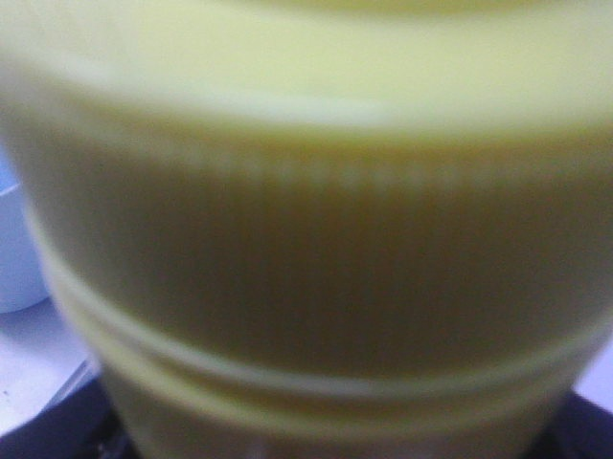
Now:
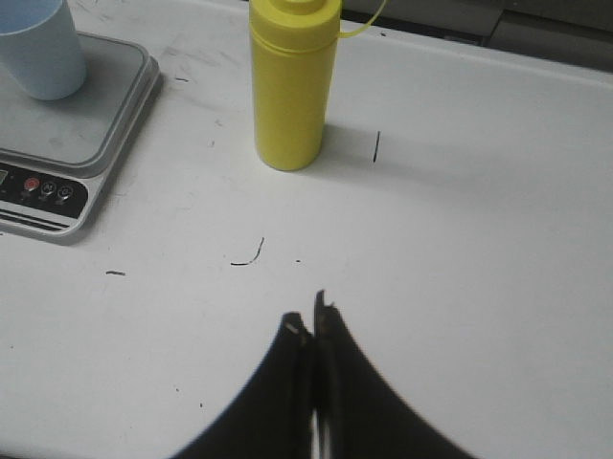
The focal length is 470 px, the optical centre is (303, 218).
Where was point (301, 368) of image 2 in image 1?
on the gripper
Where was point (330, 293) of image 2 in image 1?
out of view
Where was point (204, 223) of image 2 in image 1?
out of view
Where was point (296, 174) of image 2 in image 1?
out of view
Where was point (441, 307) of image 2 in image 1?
out of view
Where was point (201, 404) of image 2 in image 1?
out of view
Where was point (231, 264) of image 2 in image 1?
out of view
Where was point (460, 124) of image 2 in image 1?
out of view
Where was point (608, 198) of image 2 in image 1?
out of view
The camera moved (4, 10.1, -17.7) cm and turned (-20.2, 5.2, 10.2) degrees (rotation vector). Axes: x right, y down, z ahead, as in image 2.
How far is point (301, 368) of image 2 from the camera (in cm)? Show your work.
Match in image 1: it moves with the camera, so can't triangulate
Depth ~ 8.5 cm
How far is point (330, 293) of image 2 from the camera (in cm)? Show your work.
Match in image 1: out of view, so can't triangulate
Depth ~ 39.0 cm
